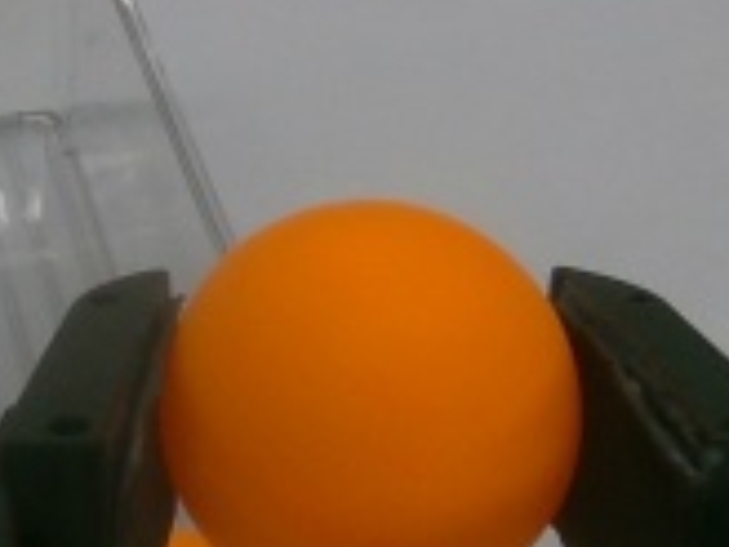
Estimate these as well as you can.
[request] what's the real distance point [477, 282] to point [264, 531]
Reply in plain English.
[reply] The actual distance between point [477, 282] and point [264, 531] is close to 3 cm.
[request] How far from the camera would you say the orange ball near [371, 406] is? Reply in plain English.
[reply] The distance between the lens and the orange ball near [371, 406] is 7 cm.
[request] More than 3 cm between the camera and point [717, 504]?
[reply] yes
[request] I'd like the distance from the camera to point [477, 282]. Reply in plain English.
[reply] As far as I can tell, point [477, 282] is 8 cm from the camera.
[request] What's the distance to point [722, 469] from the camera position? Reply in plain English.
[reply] From the viewpoint of this photo, point [722, 469] is 6 cm away.
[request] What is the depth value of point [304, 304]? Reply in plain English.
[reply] Point [304, 304] lies at roughly 7 cm from the camera.
